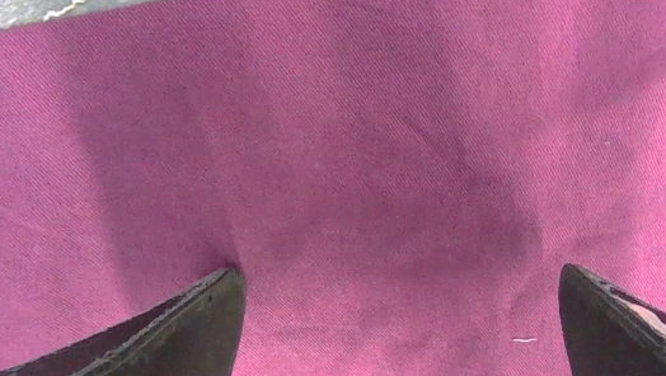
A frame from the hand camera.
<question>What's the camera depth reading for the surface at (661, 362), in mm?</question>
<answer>81</answer>
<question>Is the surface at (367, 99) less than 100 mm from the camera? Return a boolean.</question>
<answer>False</answer>
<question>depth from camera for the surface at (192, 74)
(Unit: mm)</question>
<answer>138</answer>
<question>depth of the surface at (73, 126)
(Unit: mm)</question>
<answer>142</answer>
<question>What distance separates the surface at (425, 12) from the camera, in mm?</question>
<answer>132</answer>
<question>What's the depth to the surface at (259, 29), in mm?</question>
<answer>134</answer>
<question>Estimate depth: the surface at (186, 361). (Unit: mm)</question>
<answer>113</answer>
